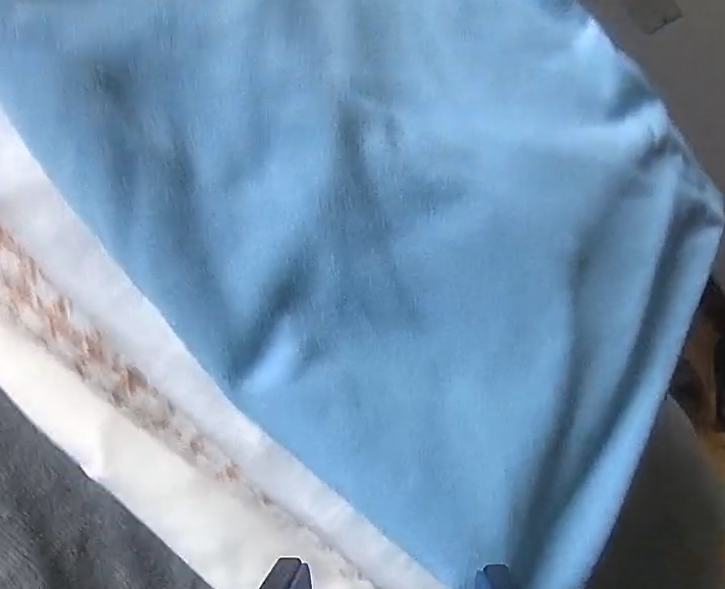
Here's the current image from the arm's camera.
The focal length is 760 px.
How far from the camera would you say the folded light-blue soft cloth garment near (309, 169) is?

0.165 m

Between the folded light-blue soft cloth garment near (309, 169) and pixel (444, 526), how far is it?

0.082 m

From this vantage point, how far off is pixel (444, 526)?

0.157 m

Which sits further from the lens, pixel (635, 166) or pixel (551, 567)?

pixel (635, 166)

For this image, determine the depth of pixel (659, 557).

0.525 m

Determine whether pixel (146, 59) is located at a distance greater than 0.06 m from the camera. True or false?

true

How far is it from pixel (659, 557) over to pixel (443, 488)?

0.448 m

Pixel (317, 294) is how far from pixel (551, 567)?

0.084 m

